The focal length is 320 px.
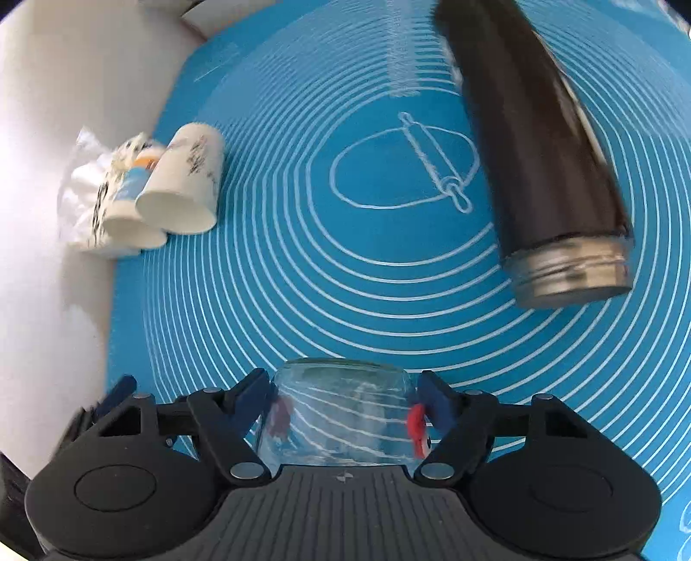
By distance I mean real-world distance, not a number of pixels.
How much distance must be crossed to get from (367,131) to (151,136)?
1.108ft

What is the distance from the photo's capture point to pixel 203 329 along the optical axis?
0.782 feet

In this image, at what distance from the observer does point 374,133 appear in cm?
20.1

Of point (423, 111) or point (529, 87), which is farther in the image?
point (423, 111)

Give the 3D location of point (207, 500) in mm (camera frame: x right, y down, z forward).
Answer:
(-25, 35, 46)

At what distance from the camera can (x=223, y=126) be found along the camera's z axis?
278 millimetres

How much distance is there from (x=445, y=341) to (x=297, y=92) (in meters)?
0.242

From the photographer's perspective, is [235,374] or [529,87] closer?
[529,87]

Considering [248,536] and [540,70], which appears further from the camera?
[540,70]

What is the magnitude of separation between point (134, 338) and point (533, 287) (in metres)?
0.345

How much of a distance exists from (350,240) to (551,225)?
0.120 meters

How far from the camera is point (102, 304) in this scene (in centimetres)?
30.7

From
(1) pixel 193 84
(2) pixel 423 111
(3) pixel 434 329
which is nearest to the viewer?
(3) pixel 434 329

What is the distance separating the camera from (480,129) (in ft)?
0.436

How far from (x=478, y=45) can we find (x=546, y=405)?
178 millimetres

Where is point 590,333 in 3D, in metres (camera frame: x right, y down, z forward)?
(0.126, 0.016, 0.130)

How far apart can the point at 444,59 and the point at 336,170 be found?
0.421ft

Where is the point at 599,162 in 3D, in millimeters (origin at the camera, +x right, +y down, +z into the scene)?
(101, -56, 90)

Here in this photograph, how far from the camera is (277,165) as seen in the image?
0.765 ft

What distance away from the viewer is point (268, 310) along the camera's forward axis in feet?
0.700

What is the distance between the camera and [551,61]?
100 mm

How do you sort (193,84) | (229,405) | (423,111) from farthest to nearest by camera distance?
(193,84) > (423,111) > (229,405)

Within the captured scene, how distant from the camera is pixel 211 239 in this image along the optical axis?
0.819 ft
